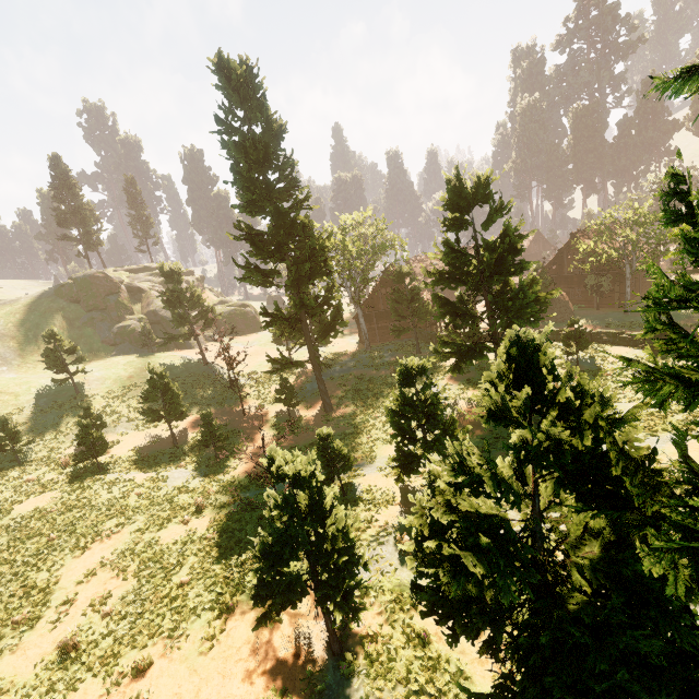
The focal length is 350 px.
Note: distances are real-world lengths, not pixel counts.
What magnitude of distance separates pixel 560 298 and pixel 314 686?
123ft

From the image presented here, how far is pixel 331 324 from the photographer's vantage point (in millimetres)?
27469

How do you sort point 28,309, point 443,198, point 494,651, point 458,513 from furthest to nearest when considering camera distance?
point 28,309 > point 443,198 > point 494,651 > point 458,513

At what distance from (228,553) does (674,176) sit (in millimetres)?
16727

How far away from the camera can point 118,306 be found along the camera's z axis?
4381 centimetres

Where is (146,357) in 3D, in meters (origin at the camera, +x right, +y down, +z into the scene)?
(-23.08, 0.93, 39.81)

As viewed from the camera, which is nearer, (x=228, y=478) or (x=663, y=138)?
(x=228, y=478)

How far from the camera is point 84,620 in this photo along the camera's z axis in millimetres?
12383

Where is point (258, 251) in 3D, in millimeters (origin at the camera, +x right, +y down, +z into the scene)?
(-5928, -6354, 22719)

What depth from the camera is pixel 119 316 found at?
43656mm

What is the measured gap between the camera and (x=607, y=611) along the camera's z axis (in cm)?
375

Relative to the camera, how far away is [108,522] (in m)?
16.9

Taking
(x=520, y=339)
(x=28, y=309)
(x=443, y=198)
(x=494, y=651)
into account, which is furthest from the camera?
(x=28, y=309)

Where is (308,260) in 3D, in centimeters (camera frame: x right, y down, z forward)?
(-266, -578, 2270)

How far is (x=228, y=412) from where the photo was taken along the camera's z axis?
30.8 m

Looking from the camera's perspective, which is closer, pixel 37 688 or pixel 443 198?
pixel 37 688

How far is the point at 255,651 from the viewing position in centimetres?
1012

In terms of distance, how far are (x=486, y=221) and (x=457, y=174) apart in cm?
284

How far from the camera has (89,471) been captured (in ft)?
72.5

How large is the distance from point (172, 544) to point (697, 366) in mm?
18411

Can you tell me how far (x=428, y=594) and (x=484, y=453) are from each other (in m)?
12.7

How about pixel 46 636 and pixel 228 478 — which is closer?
pixel 46 636

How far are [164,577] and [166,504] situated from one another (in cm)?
528
